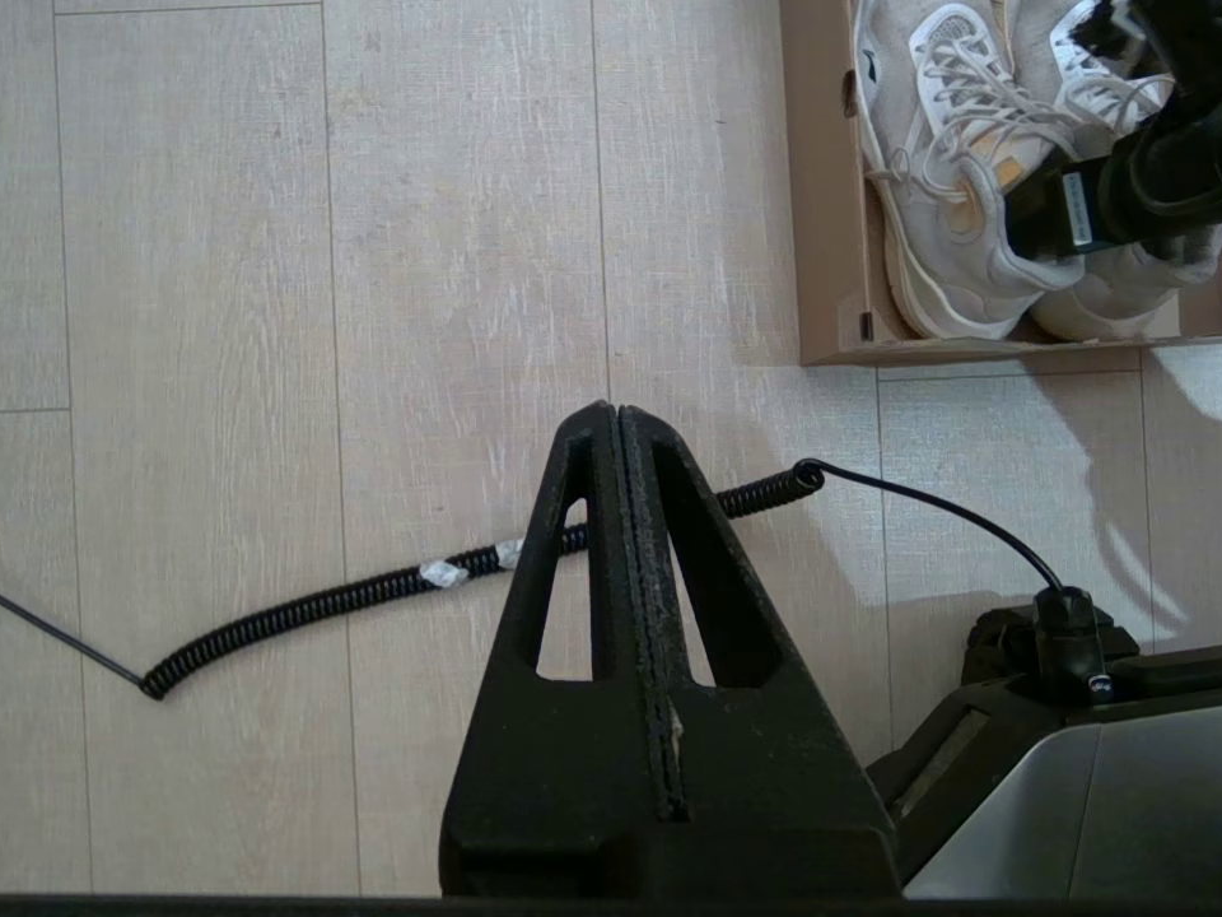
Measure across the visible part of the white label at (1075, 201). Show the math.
True span ~ 4.2 cm
Edges: (1071, 172), (1083, 245)
Apparent span = sqrt((1083 - 1071)**2 + (245 - 172)**2) = 74 px
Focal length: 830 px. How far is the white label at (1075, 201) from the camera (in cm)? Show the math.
Depth = focal length * true span / apparent span = 830 * 4.2 / 74 = 47.1 cm
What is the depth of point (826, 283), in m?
0.59
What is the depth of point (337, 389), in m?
0.64
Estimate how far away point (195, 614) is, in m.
0.64
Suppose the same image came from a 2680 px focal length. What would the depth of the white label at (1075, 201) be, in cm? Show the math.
Depth = focal length * true span / apparent span = 2680 * 4.2 / 74 = 152.1 cm
